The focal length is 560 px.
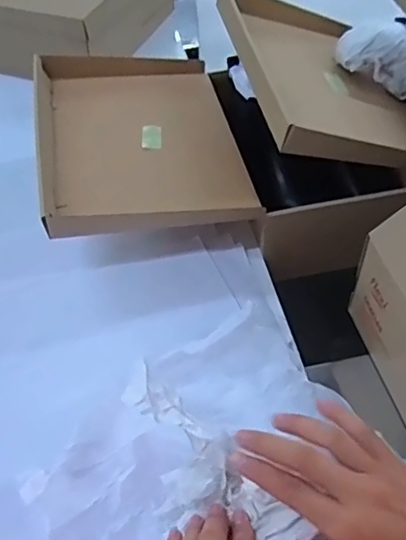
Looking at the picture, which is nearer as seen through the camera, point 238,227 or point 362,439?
point 362,439

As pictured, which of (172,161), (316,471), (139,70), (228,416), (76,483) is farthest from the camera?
(139,70)

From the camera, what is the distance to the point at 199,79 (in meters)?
0.906

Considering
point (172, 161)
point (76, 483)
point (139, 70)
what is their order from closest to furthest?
point (76, 483) < point (172, 161) < point (139, 70)

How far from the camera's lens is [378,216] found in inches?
29.09

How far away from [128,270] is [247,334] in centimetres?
21.0

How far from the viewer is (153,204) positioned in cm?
68.3

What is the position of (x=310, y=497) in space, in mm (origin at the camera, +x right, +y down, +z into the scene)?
(80, 169, 404)

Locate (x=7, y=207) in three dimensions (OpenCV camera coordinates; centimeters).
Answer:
(-27.8, -8.8, 79.4)

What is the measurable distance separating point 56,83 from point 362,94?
44.6 cm

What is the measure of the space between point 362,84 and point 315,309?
324 millimetres

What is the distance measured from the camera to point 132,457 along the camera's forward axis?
52.8 cm

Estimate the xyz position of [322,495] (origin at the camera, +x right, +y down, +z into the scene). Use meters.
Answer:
(0.088, 0.166, 0.402)

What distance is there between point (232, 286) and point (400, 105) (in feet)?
1.189

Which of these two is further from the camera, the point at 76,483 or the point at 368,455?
the point at 76,483

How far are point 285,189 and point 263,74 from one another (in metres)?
0.235

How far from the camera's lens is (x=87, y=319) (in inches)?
27.26

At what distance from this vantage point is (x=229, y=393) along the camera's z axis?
0.595 metres

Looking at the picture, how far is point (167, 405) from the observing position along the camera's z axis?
476mm

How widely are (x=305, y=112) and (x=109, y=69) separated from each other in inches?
14.53

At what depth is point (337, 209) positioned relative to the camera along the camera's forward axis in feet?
2.470

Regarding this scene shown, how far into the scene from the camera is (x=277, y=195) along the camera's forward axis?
0.869 m
